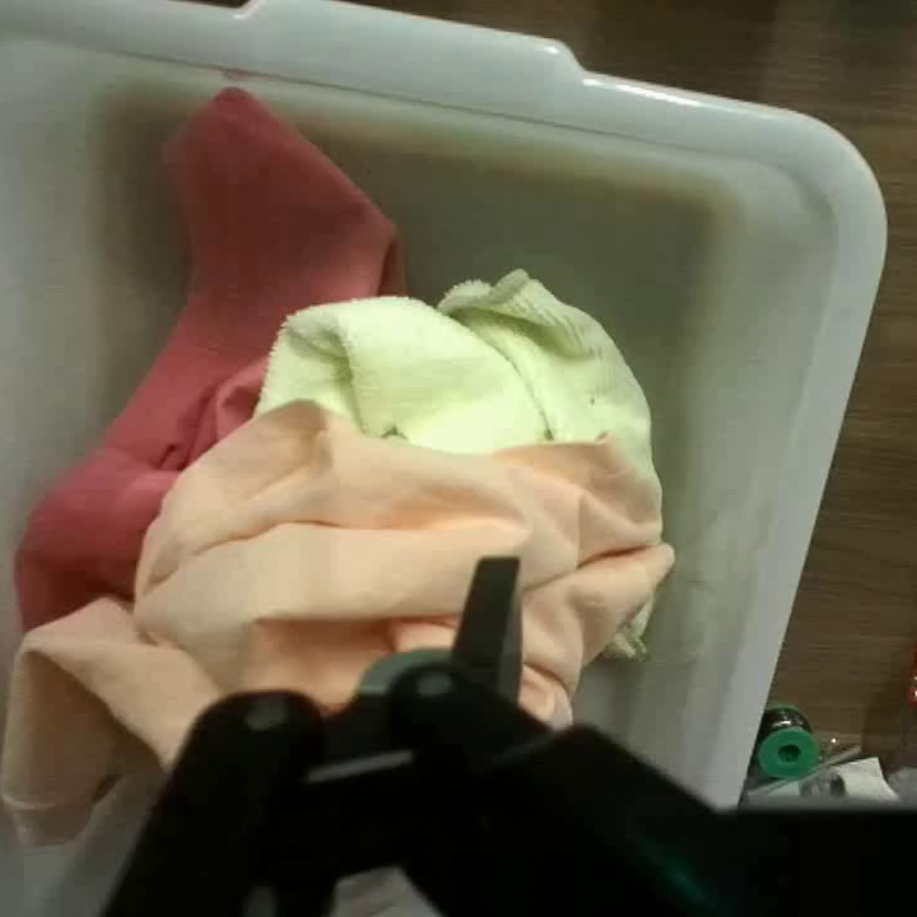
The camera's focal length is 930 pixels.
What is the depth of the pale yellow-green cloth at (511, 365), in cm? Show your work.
Real size ≈ 12.0 cm
Edges: (282, 327), (640, 387)
Size in the image = √((640 - 282)² + (387 - 327)²) = 363 px
Distance = focal length × real size / size in the image = 930 × 12.0 / 363 = 30.7 cm
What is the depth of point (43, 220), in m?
0.30
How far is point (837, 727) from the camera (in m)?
0.78
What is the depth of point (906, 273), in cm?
63.4
